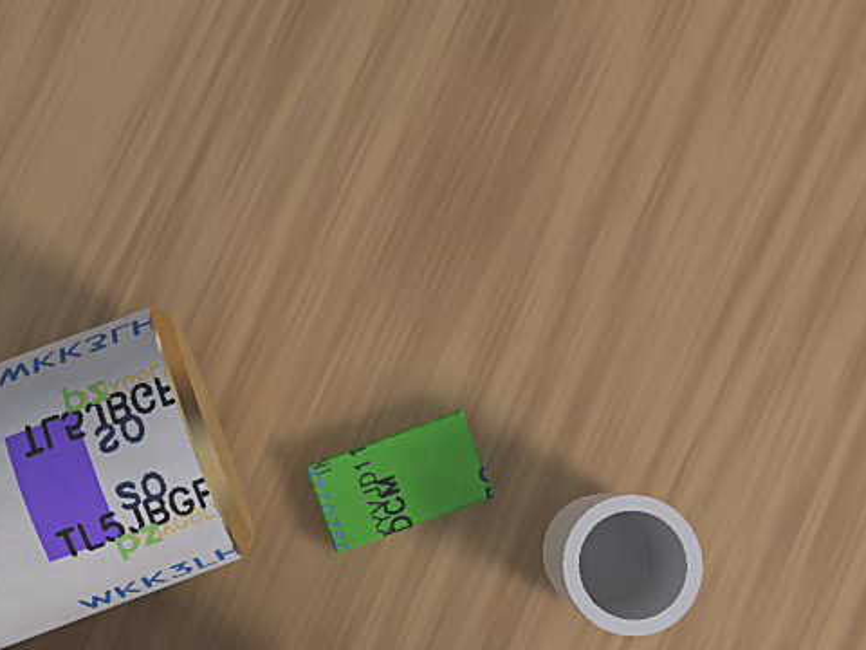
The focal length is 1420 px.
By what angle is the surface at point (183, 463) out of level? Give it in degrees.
Approximately 13 degrees

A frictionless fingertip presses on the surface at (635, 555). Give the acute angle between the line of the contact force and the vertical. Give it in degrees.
Approximately 0 degrees

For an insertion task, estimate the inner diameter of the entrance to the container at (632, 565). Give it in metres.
Approximately 0.030m

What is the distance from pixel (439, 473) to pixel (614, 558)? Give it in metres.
Approximately 0.058m

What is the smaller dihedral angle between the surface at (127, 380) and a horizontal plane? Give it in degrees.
Approximately 28 degrees

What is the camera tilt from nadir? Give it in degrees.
Approximately 7 degrees

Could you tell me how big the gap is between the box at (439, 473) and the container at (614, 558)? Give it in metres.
Approximately 0.019m

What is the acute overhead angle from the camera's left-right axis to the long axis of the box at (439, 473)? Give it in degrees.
Approximately 20 degrees

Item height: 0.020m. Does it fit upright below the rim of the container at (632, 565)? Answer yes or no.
Yes

